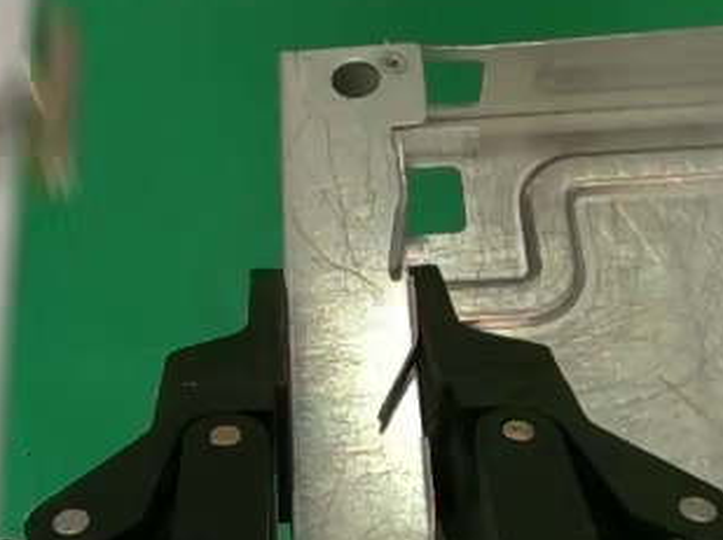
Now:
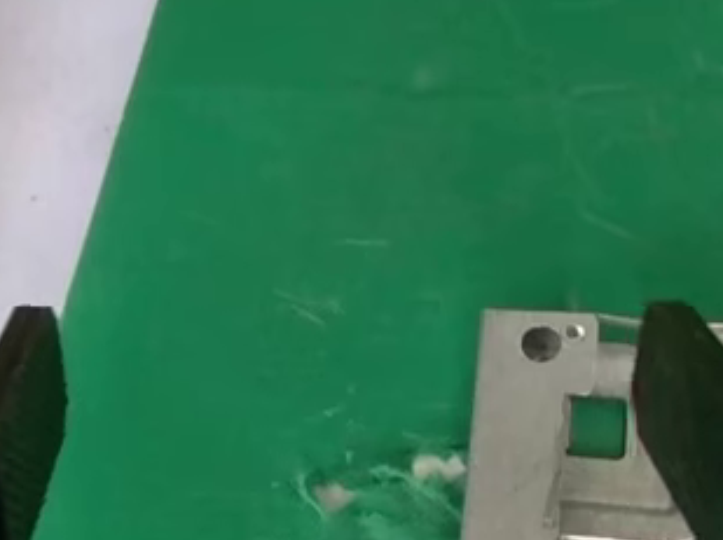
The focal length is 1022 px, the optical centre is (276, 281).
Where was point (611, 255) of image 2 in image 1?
hidden
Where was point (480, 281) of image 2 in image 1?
hidden
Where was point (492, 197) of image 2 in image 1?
hidden
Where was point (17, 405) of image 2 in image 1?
on the gripper
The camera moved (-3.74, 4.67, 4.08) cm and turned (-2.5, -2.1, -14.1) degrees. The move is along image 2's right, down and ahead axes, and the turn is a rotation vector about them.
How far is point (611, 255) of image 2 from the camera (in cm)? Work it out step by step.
In image 1: hidden, so can't triangulate
Estimated depth ≈ 23.8 cm
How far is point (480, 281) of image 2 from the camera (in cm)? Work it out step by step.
In image 1: hidden, so can't triangulate
Estimated depth ≈ 24.3 cm
